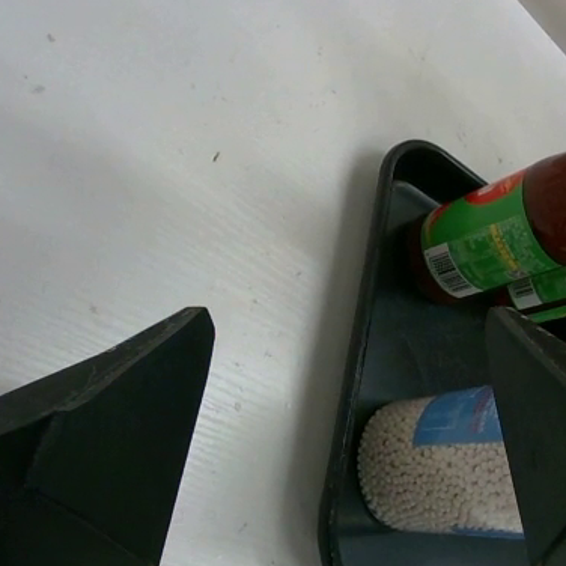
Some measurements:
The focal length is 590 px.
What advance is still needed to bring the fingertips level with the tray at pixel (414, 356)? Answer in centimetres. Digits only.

7.5

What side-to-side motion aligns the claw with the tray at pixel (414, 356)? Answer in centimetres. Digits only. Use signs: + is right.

+3.1

